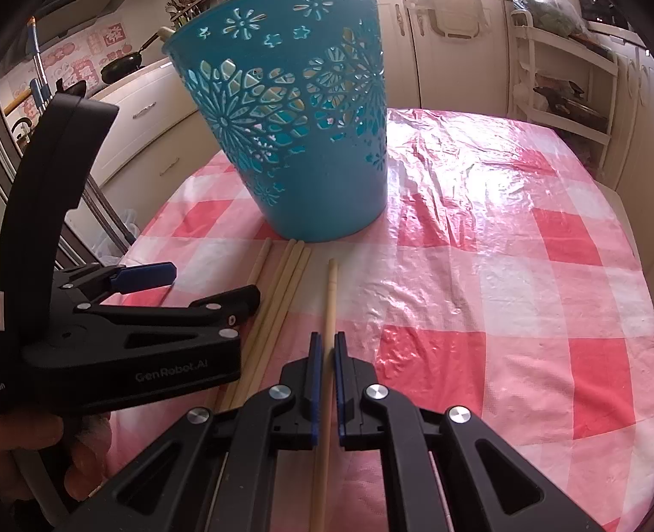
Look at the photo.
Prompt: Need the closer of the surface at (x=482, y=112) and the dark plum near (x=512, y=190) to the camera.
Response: not in frame

